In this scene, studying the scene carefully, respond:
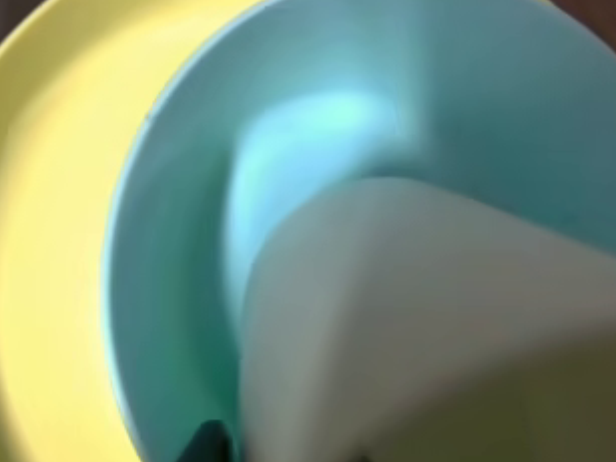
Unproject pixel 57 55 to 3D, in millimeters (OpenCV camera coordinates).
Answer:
(-54, -38, 137)

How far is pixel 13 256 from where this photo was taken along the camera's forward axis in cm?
13.9

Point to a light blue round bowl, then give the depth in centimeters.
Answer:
[428, 99], 15.6 centimeters

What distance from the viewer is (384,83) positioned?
0.153 meters

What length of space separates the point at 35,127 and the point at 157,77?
30 mm

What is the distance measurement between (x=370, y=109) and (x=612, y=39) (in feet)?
0.319

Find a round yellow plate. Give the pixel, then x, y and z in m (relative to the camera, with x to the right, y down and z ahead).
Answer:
(25, 240), at (-0.063, 0.002, 0.140)

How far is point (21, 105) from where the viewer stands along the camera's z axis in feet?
0.444

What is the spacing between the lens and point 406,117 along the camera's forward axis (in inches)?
6.23

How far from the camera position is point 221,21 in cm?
15.4

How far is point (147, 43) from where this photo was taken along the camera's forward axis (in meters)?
0.147

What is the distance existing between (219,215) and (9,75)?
5.4cm

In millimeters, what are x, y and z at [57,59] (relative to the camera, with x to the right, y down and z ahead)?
(-54, -37, 137)

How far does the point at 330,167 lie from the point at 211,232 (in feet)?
0.108

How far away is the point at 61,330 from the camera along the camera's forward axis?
5.62 inches

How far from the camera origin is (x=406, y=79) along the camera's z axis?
0.153 m

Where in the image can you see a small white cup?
(528, 378)
